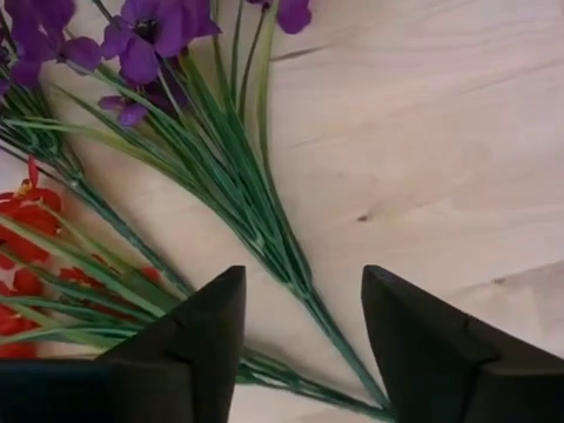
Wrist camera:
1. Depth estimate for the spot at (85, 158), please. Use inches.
approximately 7.6 in
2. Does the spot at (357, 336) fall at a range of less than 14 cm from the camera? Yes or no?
no
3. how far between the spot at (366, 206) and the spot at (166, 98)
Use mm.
approximately 115 mm
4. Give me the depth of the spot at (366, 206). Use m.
approximately 0.206 m
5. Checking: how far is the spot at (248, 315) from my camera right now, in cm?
approximately 20.9 cm
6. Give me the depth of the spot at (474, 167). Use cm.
approximately 20.7 cm
